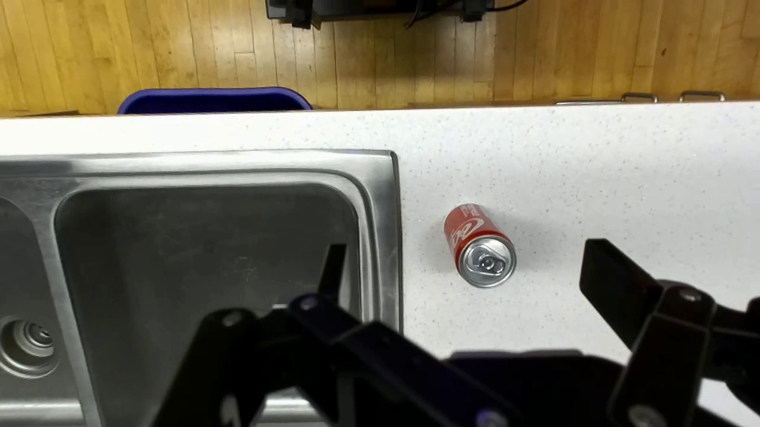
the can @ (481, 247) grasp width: 5.2cm
